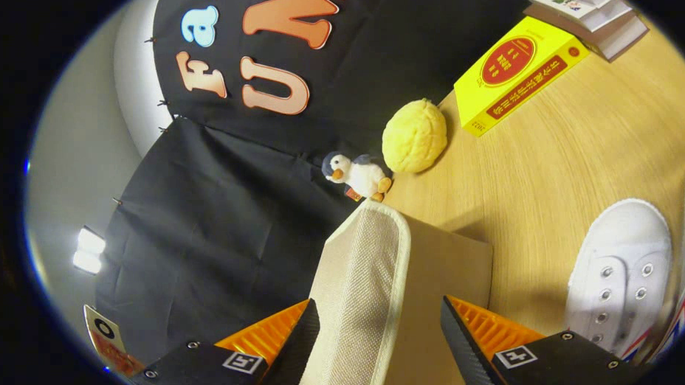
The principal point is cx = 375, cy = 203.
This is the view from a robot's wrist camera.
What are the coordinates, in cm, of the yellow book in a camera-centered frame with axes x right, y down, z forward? (22.4, -24.5, 21.3)
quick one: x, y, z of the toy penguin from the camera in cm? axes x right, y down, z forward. (-5.6, -9.8, 66.8)
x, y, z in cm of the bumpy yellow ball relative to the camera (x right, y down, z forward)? (7.2, -15.7, 42.7)
